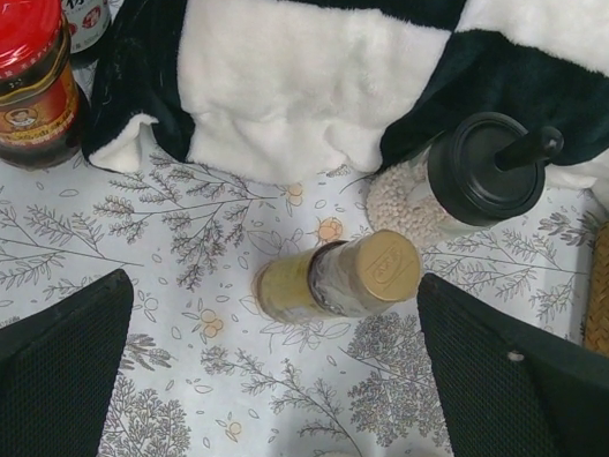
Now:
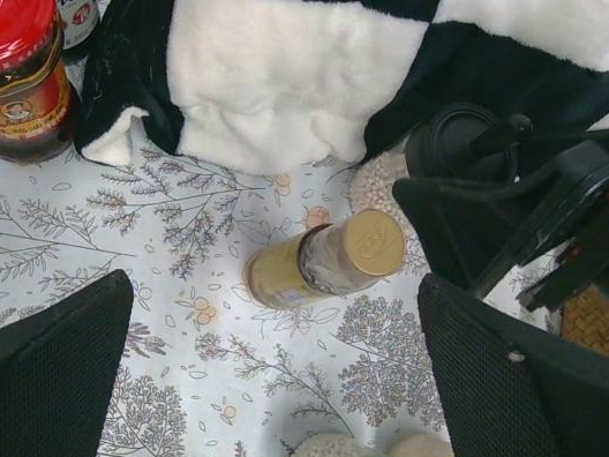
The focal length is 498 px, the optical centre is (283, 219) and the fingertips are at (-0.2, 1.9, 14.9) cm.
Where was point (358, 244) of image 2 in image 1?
[371, 267]
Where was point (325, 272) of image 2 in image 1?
[336, 294]
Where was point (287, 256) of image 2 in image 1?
[297, 273]
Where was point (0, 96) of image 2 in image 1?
[4, 103]
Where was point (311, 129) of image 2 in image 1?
[326, 138]
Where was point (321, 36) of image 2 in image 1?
[337, 44]
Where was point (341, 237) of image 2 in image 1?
[354, 258]
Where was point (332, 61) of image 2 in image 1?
[349, 70]
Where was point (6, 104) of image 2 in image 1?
[10, 111]
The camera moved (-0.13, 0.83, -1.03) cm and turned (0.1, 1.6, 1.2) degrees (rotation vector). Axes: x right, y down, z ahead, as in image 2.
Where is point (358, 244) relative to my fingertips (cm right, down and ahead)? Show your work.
Match in image 1: (371, 267)
Lens distortion: small
With the camera's turn undone = (371, 267) rotated by (-0.1, -1.6, -1.2) degrees = (358, 266)
Parallax in y = 266 - 244 = 22 px
Pixels from centre = 266 - 219 = 47 px
Depth = (focal length * move down - pixels from centre * move ahead) / parallax = (498 * 0.83 - 47 * (-1.03)) / 22 = (413.34 - (-48.41)) / 22 = 461.75 / 22 = 21.0 cm
Right of the camera = (x - centre x) * depth / focal length = (358 - 283) * 21.0 / 498 = 3.2 cm
Down from the camera = (y - centre y) * depth / focal length = (244 - 219) * 21.0 / 498 = 1.1 cm
From the fingertips = (right, down, depth) - fingertips = (3.2, 1.1, 21.0) - (-0.2, 1.9, 14.9) = (3.4, -0.8, 6.1) cm
Would the fingertips close on that exact spot? no
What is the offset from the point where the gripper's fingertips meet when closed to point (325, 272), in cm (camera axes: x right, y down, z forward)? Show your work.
Match in image 1: (336, 294)
Lens distortion: small
With the camera's turn undone = (336, 294) rotated by (-0.1, -1.6, -1.2) degrees = (324, 294)
Parallax in y = 294 - 272 = 22 px
Pixels from centre = 294 - 219 = 75 px
Depth = (focal length * move down - pixels from centre * move ahead) / parallax = (498 * 0.83 - 75 * (-1.03)) / 22 = (413.34 - (-77.25)) / 22 = 490.59 / 22 = 22.3 cm
Right of the camera = (x - centre x) * depth / focal length = (325 - 283) * 22.3 / 498 = 1.9 cm
Down from the camera = (y - centre y) * depth / focal length = (272 - 219) * 22.3 / 498 = 2.4 cm
From the fingertips = (right, down, depth) - fingertips = (1.9, 2.4, 22.3) - (-0.2, 1.9, 14.9) = (2.1, 0.5, 7.4) cm
Would the fingertips close on that exact spot? no
